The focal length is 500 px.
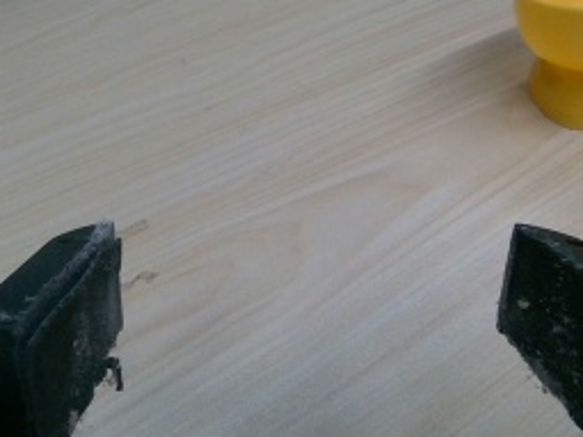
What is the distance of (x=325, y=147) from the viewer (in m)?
0.23

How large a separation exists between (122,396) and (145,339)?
0.02 meters

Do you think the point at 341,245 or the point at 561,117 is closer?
the point at 341,245

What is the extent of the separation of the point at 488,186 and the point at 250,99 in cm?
12.6

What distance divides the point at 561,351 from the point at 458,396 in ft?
0.26

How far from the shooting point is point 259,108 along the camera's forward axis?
0.26m

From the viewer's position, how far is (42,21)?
1.096 ft

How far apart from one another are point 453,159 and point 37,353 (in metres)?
0.20

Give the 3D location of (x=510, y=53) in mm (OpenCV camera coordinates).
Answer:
(119, -90, 275)

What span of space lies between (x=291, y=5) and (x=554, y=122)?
0.585ft

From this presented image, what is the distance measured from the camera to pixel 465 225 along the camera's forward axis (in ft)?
0.66

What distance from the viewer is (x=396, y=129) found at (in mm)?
240

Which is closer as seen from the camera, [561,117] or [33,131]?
[561,117]

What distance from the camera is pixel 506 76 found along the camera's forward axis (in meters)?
0.26

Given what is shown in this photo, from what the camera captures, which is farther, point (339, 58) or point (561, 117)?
point (339, 58)

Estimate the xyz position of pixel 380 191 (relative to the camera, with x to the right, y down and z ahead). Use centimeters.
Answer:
(3.8, -1.2, 21.5)

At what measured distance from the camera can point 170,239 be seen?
0.671 ft

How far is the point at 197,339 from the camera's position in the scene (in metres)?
0.17

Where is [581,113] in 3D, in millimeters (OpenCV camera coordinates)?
(129, -47, 227)

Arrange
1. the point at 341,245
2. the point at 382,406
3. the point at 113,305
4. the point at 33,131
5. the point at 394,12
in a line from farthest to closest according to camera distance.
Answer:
1. the point at 394,12
2. the point at 33,131
3. the point at 341,245
4. the point at 382,406
5. the point at 113,305

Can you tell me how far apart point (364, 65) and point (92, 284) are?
0.23 m

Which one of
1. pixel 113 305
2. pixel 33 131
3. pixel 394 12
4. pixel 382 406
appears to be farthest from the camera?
pixel 394 12

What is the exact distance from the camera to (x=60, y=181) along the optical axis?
231mm
